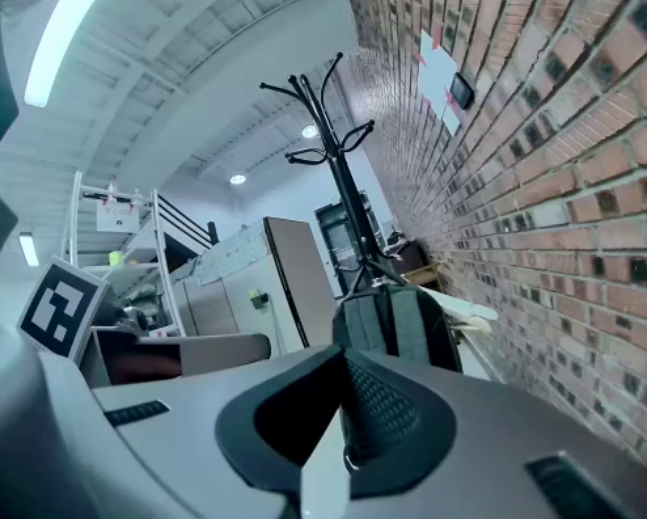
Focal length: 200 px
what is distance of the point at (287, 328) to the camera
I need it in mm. 1875 mm
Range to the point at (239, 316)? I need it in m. 2.135 m
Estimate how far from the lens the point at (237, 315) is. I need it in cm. 214.3 cm
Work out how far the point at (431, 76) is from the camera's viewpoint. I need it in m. 0.472 m
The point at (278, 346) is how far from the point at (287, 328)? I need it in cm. 26.0 cm
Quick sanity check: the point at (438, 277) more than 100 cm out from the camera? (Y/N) Y
